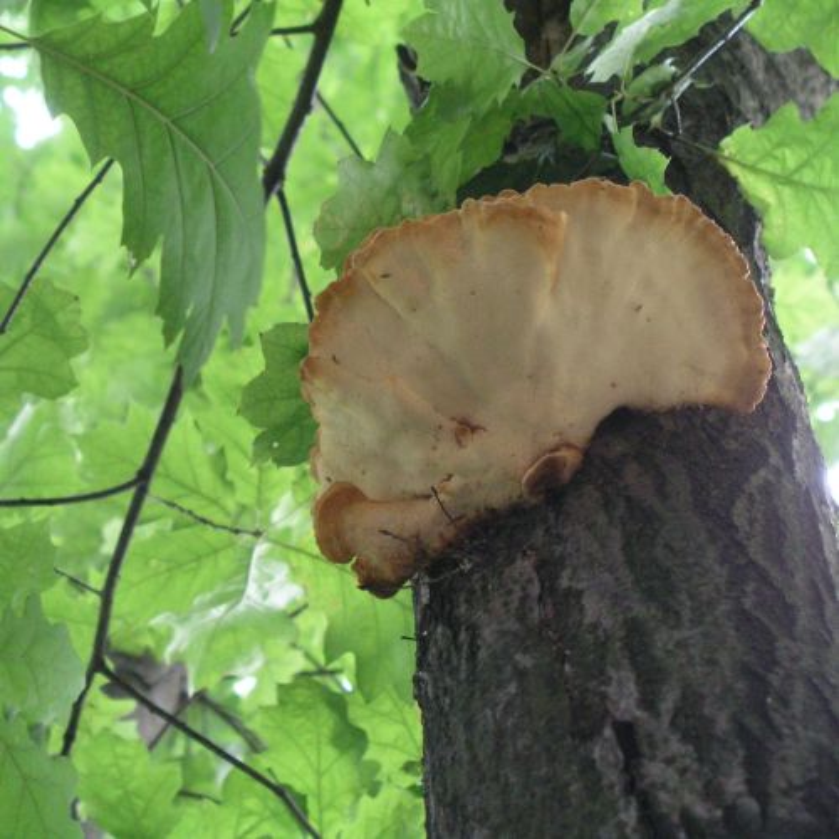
true length of the tan mushroom cap seen at 510,358 = 246 mm
the green leaf seen at 239,626_width = 95 mm
closer to viewer the tan mushroom cap seen at 510,358 vs the green leaf seen at 239,626 = The tan mushroom cap
